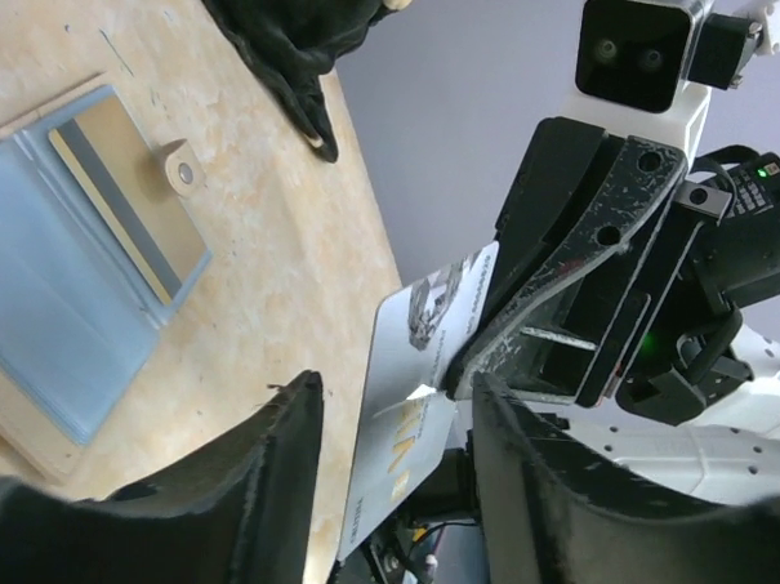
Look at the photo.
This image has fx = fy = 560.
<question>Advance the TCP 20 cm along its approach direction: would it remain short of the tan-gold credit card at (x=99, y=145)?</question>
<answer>No</answer>
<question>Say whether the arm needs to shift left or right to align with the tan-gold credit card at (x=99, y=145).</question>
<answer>left</answer>
